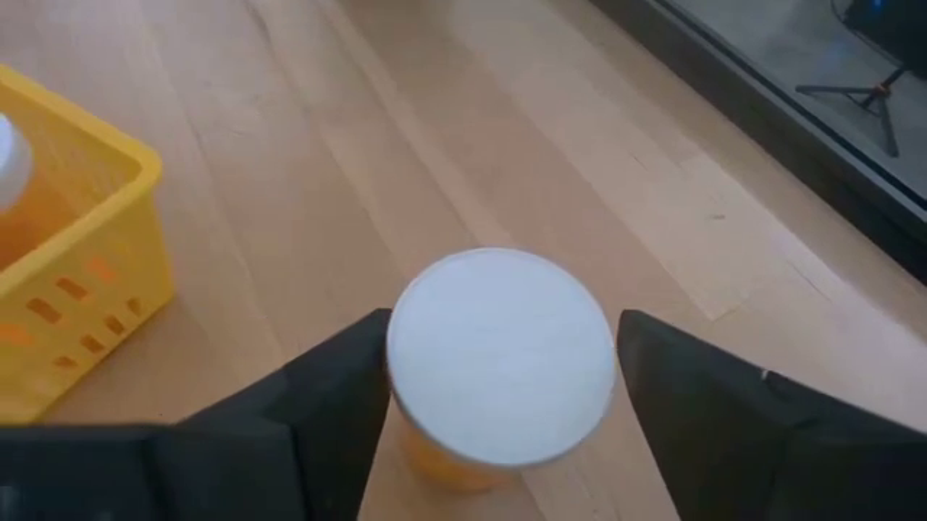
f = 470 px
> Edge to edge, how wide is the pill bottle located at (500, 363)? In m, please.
0.045 m
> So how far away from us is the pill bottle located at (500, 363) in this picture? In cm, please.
9.3 cm
